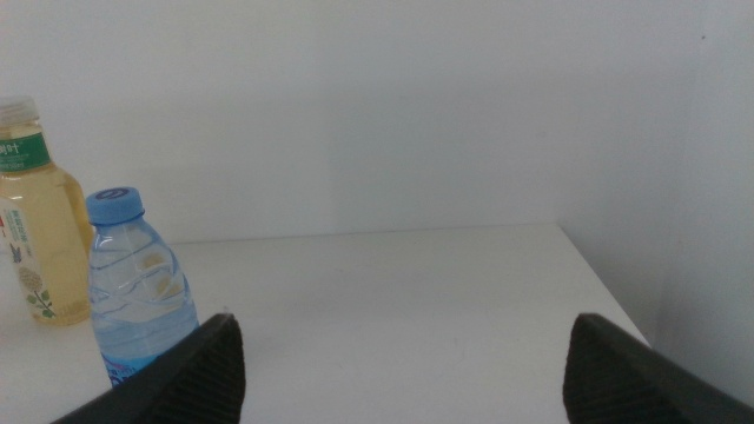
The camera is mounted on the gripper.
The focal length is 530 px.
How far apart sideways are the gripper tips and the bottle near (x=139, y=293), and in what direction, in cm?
Best guess: 15.7 centimeters to the left.
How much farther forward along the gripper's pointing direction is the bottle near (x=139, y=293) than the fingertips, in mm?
The bottle near (x=139, y=293): 198 millimeters.
